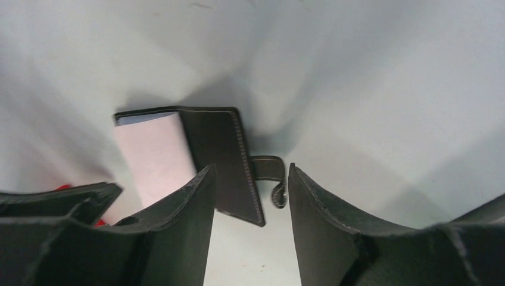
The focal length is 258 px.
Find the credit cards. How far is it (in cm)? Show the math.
Pixel: (155, 153)
Endpoints: (128, 165), (186, 141)
Apparent span = √((186 - 128)² + (165 - 141)²) = 63 px
Physical span ≈ 6.1 cm
Distance from the camera = focal length · physical span / apparent span = 258 · 6.1 / 63 = 25.0 cm
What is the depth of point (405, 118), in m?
0.162
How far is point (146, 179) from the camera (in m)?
0.241
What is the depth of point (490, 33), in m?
0.131
